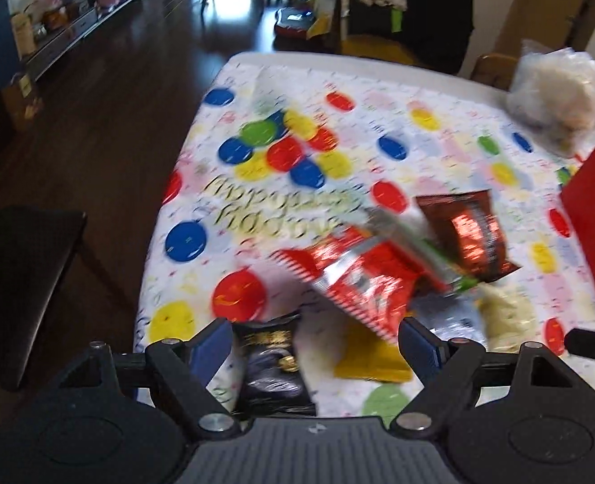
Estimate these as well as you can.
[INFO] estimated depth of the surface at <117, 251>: 1.109 m
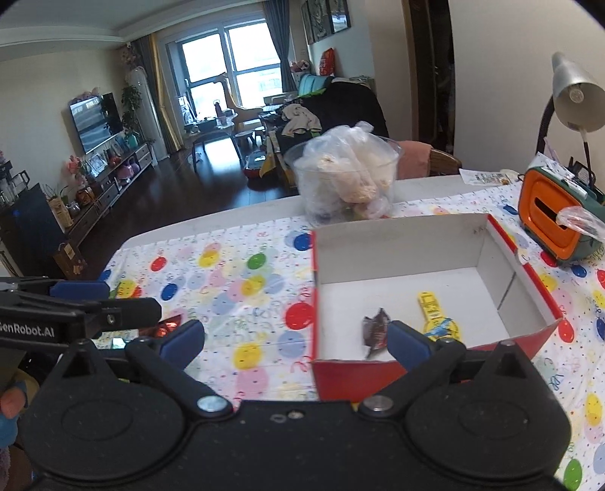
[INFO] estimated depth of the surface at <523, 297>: 0.271 m
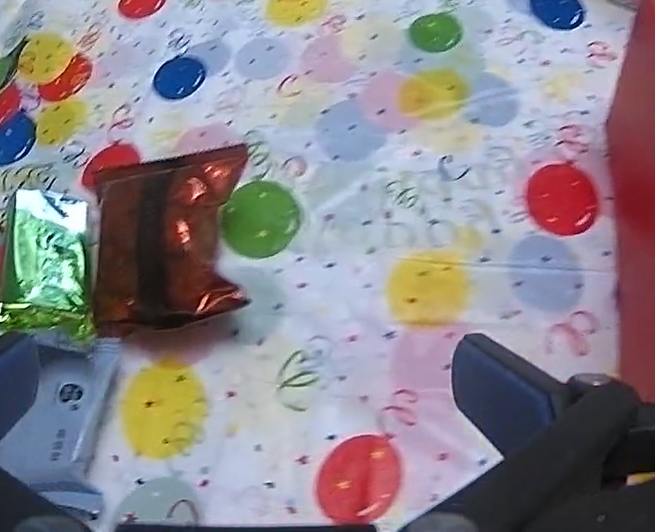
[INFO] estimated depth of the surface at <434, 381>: 0.306 m
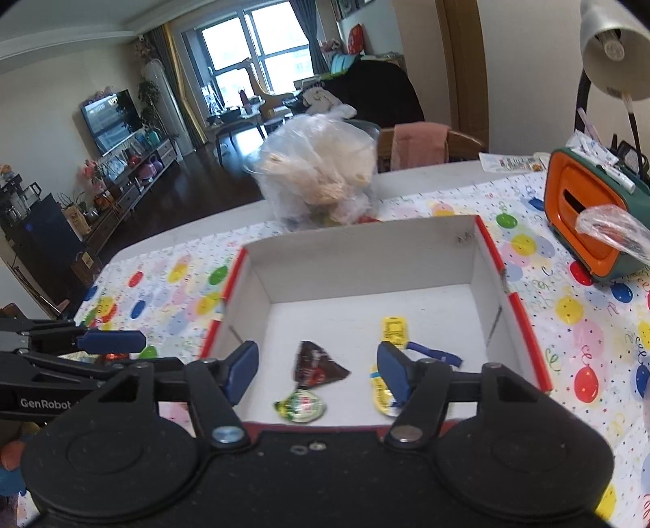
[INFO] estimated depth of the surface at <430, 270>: 0.357 m
